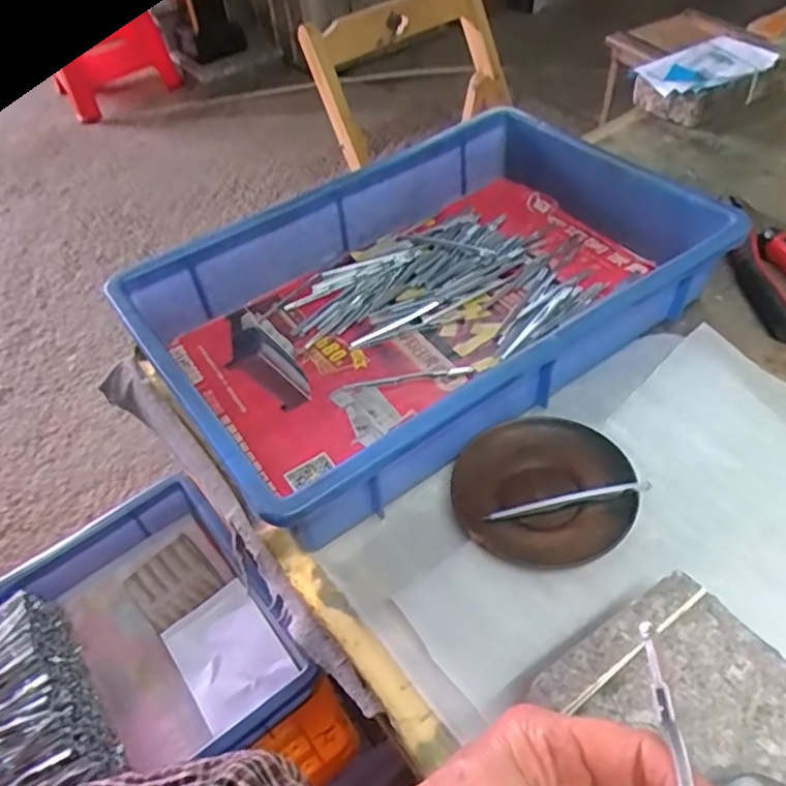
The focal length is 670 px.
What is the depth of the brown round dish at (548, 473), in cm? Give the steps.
Opposite edges: (450, 492), (638, 492)
True size ≈ 12.2 cm
Size in pixels = 638 - 450 = 188 px
Distance = focal length · true size / size in pixels = 670 · 12.2 / 188 = 43.5 cm
